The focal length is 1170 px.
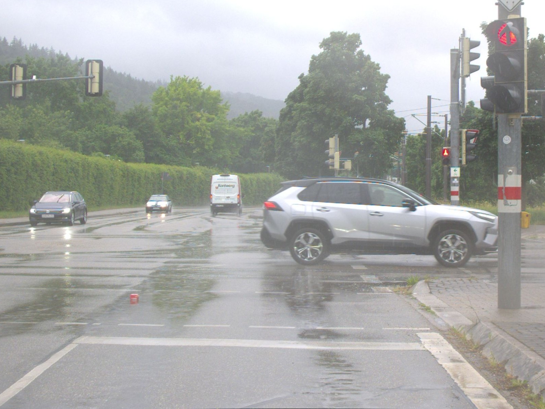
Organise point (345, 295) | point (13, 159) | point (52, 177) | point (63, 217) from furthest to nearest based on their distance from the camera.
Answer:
1. point (52, 177)
2. point (13, 159)
3. point (63, 217)
4. point (345, 295)

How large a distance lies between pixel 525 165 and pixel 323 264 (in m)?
31.6

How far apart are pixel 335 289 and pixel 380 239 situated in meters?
1.26

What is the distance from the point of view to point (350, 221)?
21890mm

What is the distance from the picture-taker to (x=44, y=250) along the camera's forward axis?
27813mm

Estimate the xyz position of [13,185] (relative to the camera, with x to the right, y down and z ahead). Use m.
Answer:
(-13.51, -1.01, 61.14)

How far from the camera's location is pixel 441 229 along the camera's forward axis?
21.8 m

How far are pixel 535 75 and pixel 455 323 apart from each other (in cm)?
3958

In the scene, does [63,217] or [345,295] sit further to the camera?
[63,217]

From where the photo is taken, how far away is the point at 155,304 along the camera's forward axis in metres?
15.2

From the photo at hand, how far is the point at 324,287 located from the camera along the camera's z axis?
22.0m

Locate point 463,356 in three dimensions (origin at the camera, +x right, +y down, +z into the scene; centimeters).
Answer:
(171, 135, 1041)

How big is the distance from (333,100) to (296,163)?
11032 millimetres

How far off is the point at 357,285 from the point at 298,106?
161ft

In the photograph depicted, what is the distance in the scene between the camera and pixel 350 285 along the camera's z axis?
72.0 ft

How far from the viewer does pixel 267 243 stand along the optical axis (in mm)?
22162

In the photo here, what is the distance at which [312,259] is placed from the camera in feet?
72.2

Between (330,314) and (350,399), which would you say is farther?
(330,314)

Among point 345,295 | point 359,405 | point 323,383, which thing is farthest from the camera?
point 345,295

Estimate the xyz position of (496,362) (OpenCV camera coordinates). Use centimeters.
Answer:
(196, 136, 1016)

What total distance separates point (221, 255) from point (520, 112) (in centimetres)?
3203

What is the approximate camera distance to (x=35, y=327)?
40.8ft

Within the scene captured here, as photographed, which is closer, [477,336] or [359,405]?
[359,405]
